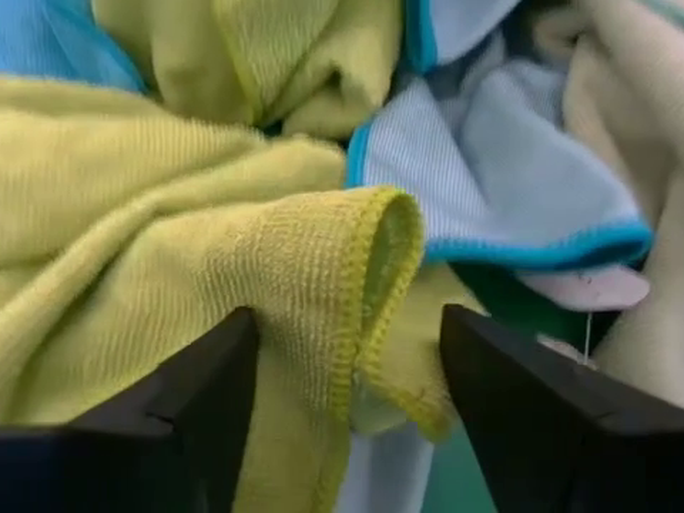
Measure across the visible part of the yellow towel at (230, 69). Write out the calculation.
Real size ≈ 10.8 cm
Edge pixels: (140, 69), (392, 69)
Size in the image = 392 − 140 = 252 px
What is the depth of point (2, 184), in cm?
13.2
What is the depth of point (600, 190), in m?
0.135
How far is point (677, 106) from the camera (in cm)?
15.0
